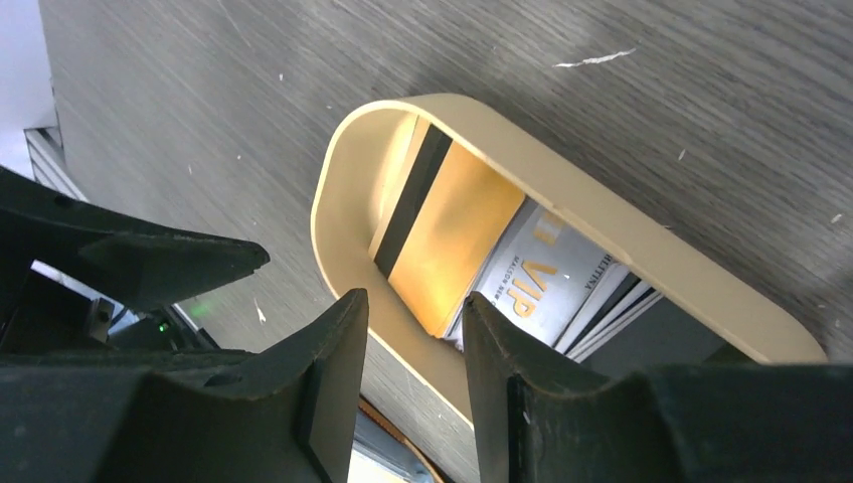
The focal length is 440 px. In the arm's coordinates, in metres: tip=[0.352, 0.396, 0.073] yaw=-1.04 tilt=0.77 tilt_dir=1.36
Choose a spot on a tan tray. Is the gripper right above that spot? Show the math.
Tan tray: pixel (706, 291)
Going straight down, the gripper lands at: (458, 268)
Gap right in the image ~ 0.082 m
Gap up in the image ~ 0.017 m, after correcting for the viewing angle (in raw pixels, the point is below the landing spot)
Image right, in the arm's axes = (cos(yaw), sin(yaw)) = (cos(-1.04), sin(-1.04)) = (0.506, -0.862)
Image up, in the arm's axes = (-sin(yaw), cos(yaw)) = (0.862, 0.506)
Move = gap right * image right + gap up * image up = 0.082 * (0.506, -0.862) + 0.017 * (0.862, 0.506) = (0.056, -0.062) m
Goal = tip + move = (0.352, 0.396) + (0.056, -0.062) = (0.408, 0.334) m
Distance to move = sqrt(0.056**2 + (-0.062)**2) = 0.084 m
Lined up (within 0.02 m)? 0.084 >= 0.02, so no
